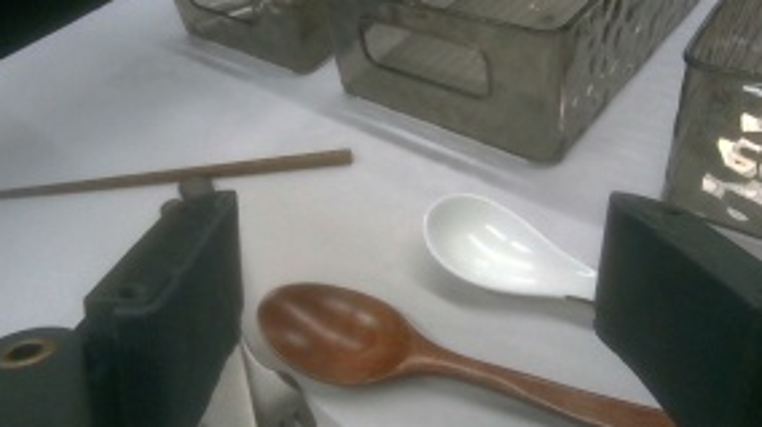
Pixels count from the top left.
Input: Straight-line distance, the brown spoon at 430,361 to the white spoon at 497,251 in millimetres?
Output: About 58 mm
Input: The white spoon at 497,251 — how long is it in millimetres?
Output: About 71 mm
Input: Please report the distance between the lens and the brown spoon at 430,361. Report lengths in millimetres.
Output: About 216 mm
